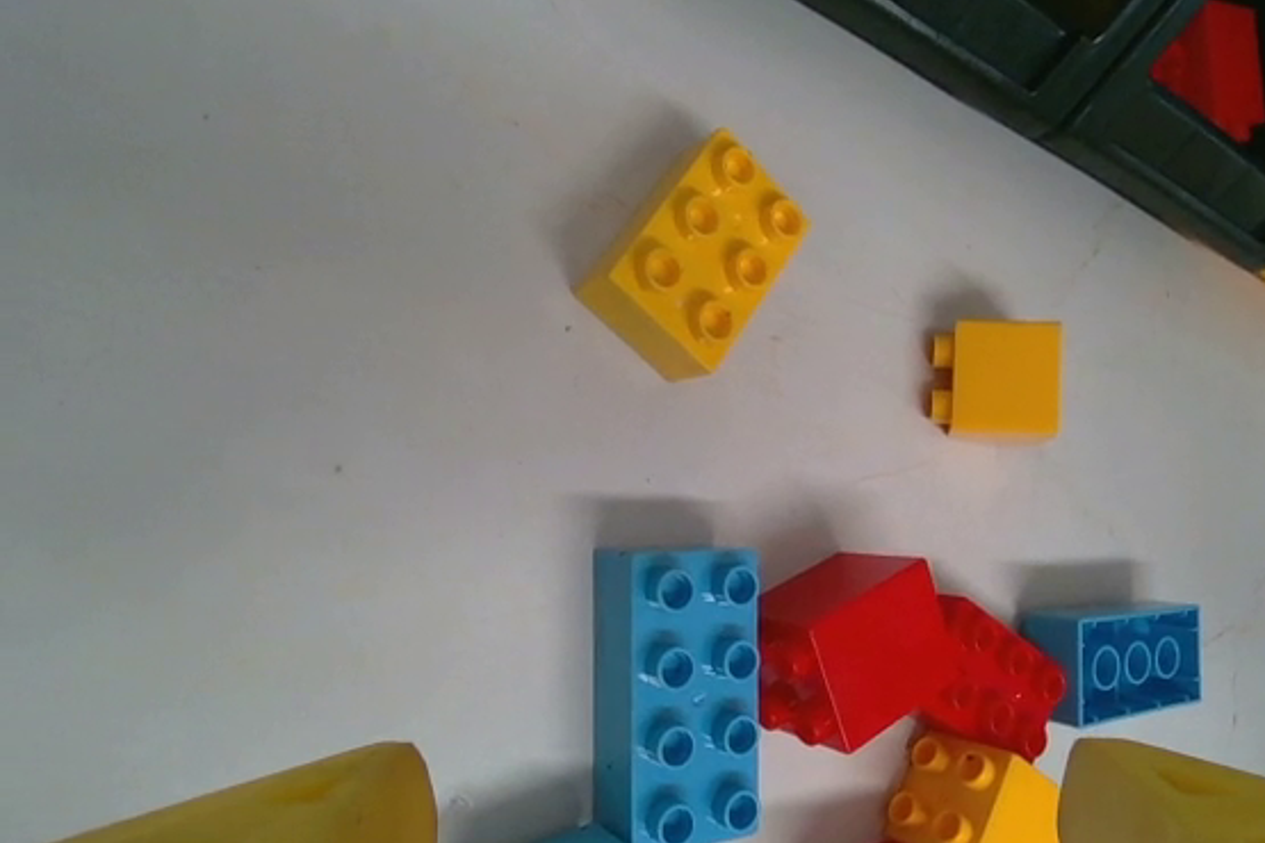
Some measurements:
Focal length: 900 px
[INFO] object width the small yellow lego @ (680,283) (cm): 3.3
[INFO] approx. length of the small yellow lego @ (680,283) (cm): 5.0
[INFO] the small yellow lego @ (680,283) distance to camera (cm): 18.9
